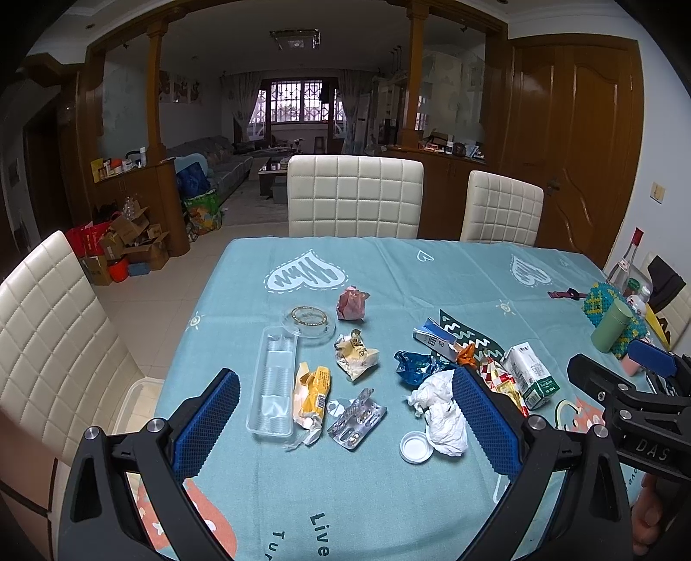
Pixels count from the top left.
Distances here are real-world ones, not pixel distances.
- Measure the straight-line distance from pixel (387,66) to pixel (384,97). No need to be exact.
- It's about 0.8 metres.
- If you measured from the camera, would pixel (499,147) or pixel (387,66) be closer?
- pixel (499,147)
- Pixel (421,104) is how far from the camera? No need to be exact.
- About 1.9 metres.
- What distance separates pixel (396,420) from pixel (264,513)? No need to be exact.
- It comes to 0.2 metres.
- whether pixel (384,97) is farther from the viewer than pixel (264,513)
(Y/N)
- Y
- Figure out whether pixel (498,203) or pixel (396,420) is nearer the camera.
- Pixel (396,420) is in front.
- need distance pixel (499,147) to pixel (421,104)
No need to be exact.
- 0.8 metres or so.
